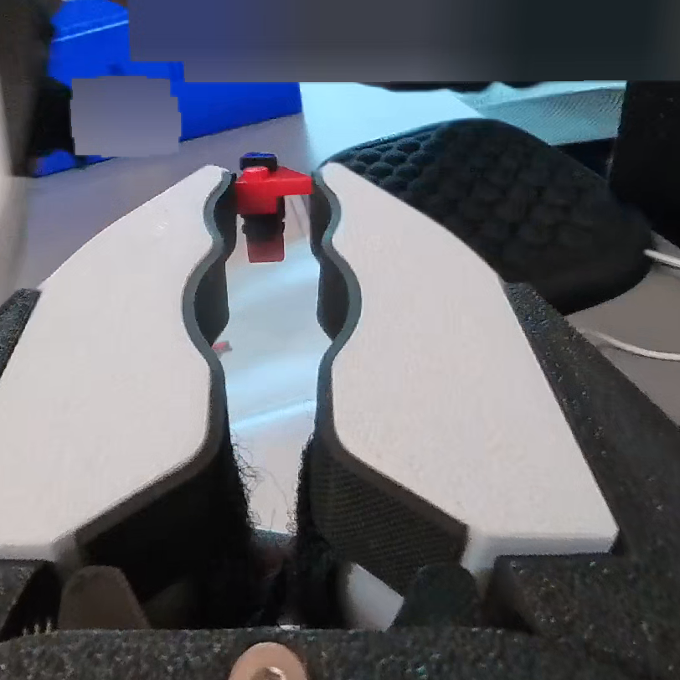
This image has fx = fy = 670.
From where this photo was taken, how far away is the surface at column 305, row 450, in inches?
9.2 in from the camera.
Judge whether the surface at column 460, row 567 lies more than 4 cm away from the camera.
Yes
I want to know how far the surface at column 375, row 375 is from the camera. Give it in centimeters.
8.3 cm, roughly.
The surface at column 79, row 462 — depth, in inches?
Maybe 2.8 in.
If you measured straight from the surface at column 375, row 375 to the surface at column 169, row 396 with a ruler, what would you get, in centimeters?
Roughly 2.4 cm in a straight line.
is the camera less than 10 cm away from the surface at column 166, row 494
Yes
